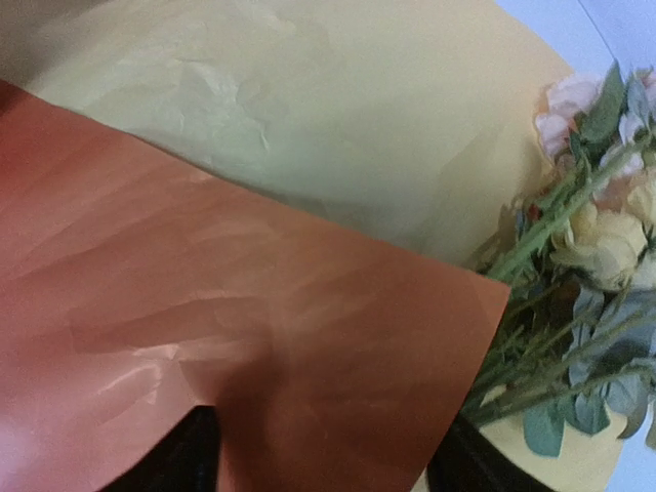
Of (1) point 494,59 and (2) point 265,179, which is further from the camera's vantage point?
(1) point 494,59

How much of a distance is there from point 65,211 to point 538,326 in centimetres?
21.7

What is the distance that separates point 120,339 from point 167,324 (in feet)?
0.062

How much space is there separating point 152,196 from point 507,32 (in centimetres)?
22.9

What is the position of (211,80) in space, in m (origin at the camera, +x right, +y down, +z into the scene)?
(-0.046, -0.070, 0.133)

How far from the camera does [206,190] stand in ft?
0.415

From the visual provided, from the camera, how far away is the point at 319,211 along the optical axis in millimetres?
138

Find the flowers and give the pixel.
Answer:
(595, 236)

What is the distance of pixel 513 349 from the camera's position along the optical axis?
0.147 m

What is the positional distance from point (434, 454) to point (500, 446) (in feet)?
0.363

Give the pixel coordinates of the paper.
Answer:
(256,309)

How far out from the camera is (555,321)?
0.475ft

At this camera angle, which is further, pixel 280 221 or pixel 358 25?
pixel 358 25

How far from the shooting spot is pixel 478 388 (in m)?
0.145

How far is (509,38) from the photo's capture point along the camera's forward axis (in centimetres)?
17.9

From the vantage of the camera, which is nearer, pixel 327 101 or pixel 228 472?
pixel 228 472

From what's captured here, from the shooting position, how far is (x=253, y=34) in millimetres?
139

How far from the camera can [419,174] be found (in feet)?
0.493

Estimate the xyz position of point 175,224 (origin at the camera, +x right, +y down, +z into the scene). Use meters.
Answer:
(-0.053, -0.008, 0.122)
